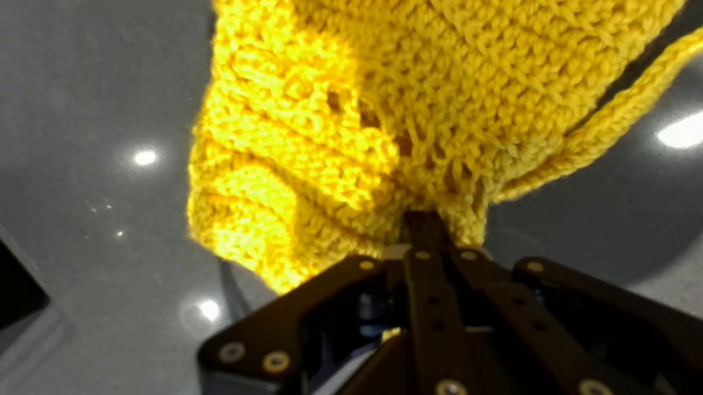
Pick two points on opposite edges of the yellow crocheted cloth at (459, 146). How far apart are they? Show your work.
Real size ≈ 17.0 cm
Edge pixels: (194, 146), (609, 146)
Size in pixels = 609 - 194 = 415 px
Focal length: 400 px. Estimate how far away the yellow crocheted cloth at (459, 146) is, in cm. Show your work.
Depth = focal length * real size / size in pixels = 400 * 17.0 / 415 = 16.4 cm
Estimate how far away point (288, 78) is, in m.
0.161
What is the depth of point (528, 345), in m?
0.083
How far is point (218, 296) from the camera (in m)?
0.232
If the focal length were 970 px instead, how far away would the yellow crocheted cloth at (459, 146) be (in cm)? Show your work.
Depth = focal length * real size / size in pixels = 970 * 17.0 / 415 = 39.7 cm
